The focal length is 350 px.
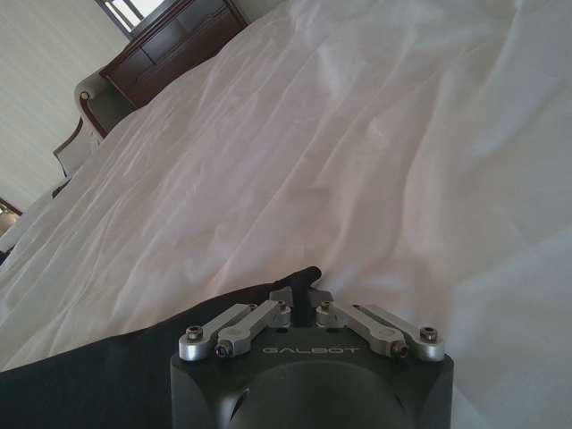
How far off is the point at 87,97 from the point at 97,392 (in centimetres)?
281.7

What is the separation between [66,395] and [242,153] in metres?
0.304

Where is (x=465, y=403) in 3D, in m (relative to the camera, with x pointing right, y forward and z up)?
(0.074, 0.141, -0.076)

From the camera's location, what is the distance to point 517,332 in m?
0.142

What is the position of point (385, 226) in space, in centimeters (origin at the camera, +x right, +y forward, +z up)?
(6.6, 22.3, -0.6)

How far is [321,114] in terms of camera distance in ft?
1.298

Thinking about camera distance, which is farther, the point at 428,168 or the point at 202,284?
the point at 202,284

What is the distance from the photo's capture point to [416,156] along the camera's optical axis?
24.0 cm

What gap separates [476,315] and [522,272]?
1.08 inches

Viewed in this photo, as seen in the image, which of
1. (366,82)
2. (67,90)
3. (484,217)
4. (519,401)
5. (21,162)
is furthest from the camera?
(21,162)

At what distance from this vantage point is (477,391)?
139 mm

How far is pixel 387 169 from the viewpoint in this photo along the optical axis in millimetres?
255

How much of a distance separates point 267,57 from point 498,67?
0.543m

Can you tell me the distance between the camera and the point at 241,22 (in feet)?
8.454

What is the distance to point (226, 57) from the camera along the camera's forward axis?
102.1 centimetres

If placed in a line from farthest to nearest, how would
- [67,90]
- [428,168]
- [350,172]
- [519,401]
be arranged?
1. [67,90]
2. [350,172]
3. [428,168]
4. [519,401]

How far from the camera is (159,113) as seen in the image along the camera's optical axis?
96.8 centimetres

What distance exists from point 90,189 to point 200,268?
2.291ft

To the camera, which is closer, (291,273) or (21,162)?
(291,273)

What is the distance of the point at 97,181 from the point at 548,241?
95.6 centimetres

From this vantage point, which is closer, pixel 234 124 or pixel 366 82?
pixel 366 82

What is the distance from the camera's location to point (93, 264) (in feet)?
1.556

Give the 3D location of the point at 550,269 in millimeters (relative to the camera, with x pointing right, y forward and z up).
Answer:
(113, 147, -22)
